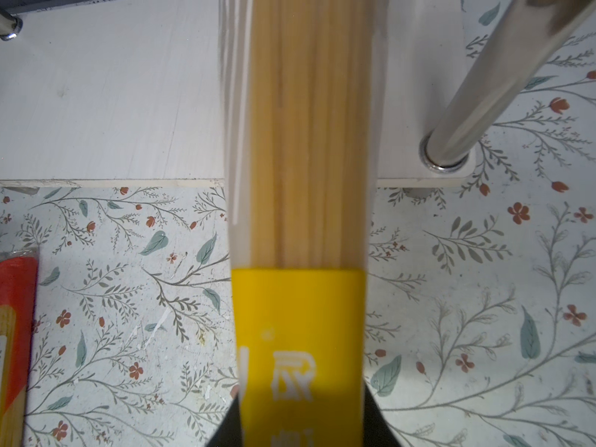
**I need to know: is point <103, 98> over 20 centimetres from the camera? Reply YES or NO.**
YES

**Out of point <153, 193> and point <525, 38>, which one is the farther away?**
point <153, 193>

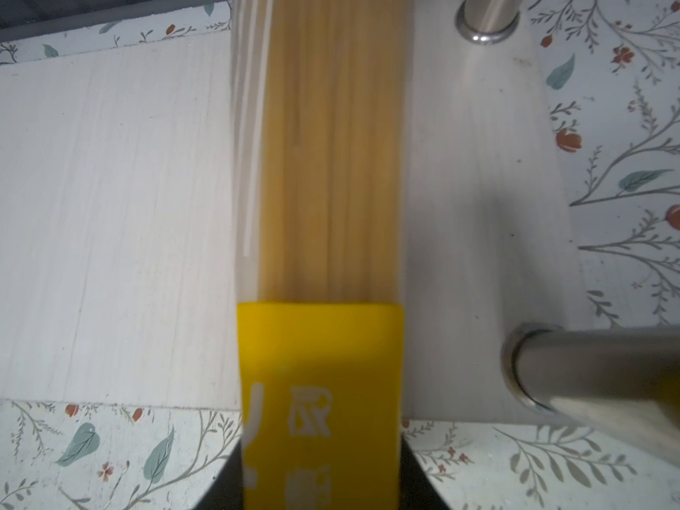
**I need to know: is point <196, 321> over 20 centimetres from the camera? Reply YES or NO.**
NO

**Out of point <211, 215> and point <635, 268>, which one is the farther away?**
point <635, 268>

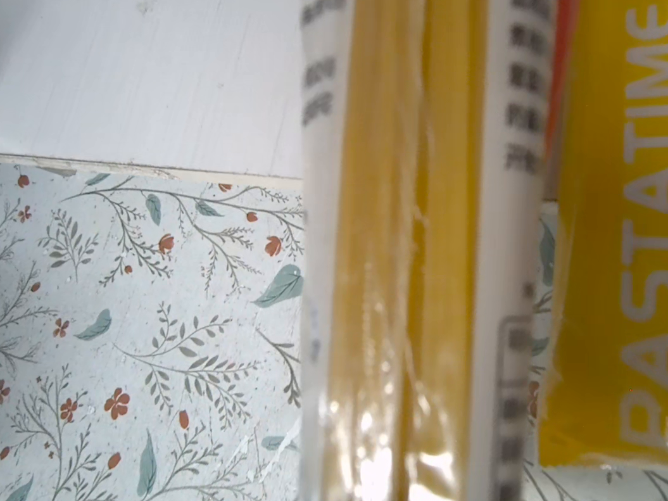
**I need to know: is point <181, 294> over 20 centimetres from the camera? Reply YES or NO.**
YES

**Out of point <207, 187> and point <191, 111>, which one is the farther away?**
point <207, 187>

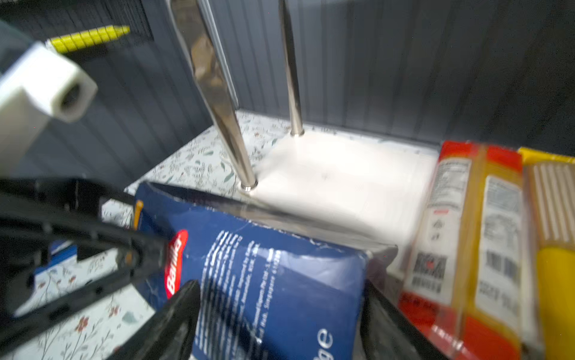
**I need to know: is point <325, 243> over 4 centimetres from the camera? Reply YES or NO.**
YES

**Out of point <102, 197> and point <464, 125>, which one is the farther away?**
point <464, 125>

